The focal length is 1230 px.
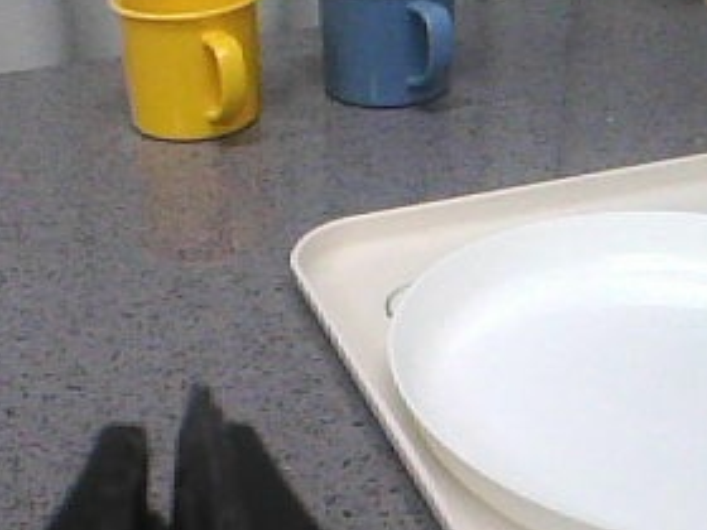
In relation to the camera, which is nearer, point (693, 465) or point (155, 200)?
point (693, 465)

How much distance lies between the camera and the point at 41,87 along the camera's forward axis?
0.705 metres

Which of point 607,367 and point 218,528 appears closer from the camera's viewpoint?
point 218,528

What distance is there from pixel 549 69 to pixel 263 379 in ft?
1.088

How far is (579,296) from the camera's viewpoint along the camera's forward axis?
0.470 meters

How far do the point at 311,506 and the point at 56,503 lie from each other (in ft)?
0.256

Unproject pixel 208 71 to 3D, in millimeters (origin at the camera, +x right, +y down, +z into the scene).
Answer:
(-71, -95, 603)

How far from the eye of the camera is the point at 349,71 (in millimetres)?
655

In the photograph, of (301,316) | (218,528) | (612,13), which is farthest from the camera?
(612,13)

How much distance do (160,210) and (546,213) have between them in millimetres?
168

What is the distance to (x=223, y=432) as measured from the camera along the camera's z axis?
0.118 meters

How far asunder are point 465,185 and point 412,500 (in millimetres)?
224

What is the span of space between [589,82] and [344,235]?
22.8 centimetres

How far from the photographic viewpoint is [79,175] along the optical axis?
59.0cm

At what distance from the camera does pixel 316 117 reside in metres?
0.649

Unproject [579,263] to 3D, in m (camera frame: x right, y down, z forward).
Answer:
(0.083, -0.001, 0.480)

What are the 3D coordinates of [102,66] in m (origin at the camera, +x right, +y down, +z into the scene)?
(-0.151, -0.120, 0.732)

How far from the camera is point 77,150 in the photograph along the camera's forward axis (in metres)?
0.619

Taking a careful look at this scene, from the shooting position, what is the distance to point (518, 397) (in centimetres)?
41.6

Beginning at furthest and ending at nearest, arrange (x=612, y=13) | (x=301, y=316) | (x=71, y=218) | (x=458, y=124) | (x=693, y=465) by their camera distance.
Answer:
(x=612, y=13) → (x=458, y=124) → (x=71, y=218) → (x=301, y=316) → (x=693, y=465)

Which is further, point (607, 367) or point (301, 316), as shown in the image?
point (301, 316)

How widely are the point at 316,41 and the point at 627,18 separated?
0.601ft

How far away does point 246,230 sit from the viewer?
534 millimetres
